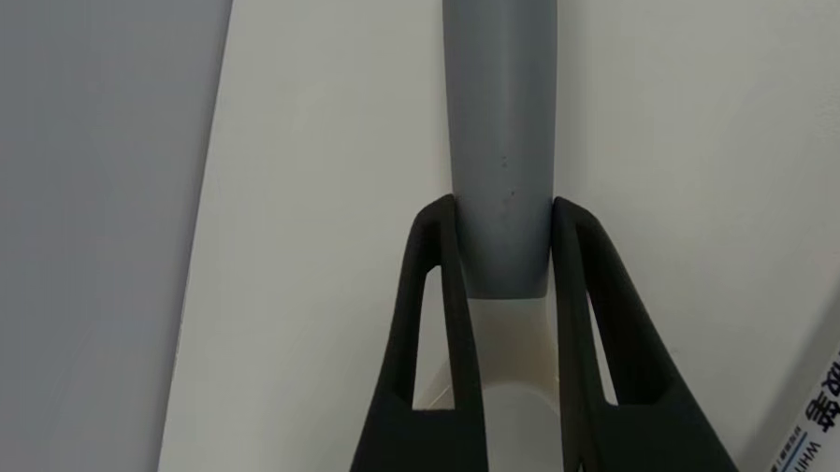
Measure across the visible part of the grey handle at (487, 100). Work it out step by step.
Actual span ≈ 2.1 cm
Endpoints: (447, 100), (554, 100)
Apparent span = 554 − 447 = 107 px
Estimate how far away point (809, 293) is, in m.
0.127
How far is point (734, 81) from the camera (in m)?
0.130
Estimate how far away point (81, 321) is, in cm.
19.2
